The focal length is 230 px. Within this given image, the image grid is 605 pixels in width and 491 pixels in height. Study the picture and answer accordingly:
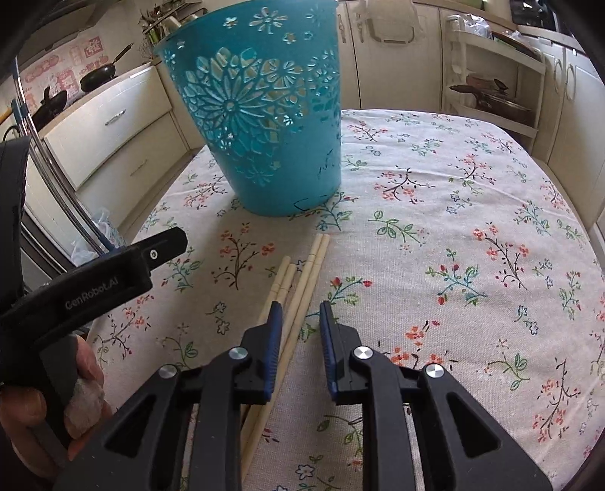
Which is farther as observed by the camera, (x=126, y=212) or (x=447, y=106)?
(x=126, y=212)

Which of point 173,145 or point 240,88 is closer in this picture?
point 240,88

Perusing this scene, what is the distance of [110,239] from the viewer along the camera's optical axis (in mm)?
609

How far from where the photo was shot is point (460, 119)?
10.02 inches

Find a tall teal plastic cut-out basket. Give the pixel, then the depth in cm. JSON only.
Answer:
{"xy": [265, 113], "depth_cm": 11.3}

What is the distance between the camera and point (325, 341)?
9.0 centimetres

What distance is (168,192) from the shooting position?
25.0 cm

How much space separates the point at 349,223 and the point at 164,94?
4.813 ft

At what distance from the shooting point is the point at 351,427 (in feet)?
0.281

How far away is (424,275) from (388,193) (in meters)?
0.083

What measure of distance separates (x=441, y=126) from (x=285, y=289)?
302mm

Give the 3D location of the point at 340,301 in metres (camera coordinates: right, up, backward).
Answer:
(0.022, -0.028, -0.131)

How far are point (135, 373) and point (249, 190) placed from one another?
161 mm

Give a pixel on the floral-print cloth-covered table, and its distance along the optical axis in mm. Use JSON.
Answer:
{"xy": [473, 212], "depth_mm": 150}

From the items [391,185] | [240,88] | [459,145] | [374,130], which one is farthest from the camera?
[374,130]

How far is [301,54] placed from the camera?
0.091m

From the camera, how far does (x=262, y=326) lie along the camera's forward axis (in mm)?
98

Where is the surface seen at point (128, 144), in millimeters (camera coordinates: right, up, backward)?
(-906, 567, -861)

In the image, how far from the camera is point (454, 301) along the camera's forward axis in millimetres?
114
